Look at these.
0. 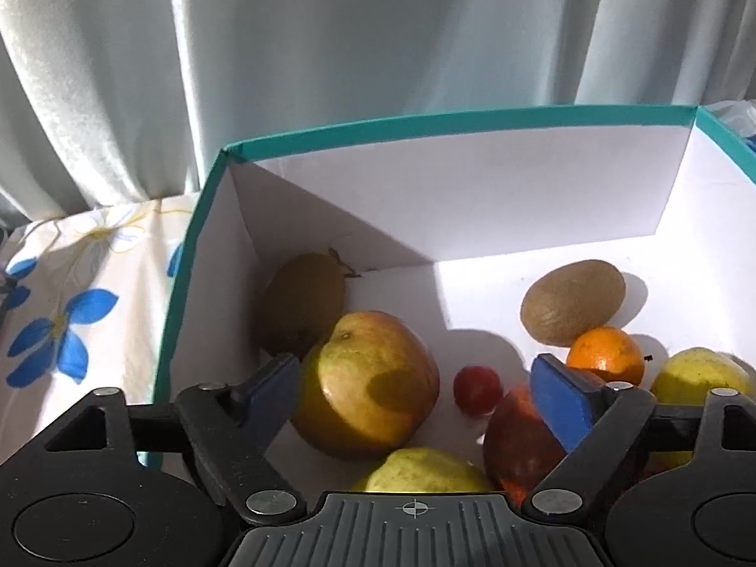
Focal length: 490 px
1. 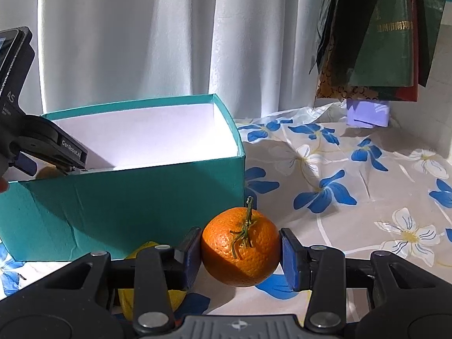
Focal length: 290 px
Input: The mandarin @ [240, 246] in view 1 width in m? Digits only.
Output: 0.035
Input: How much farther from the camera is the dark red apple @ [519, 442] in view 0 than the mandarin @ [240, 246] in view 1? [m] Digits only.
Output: 0.055
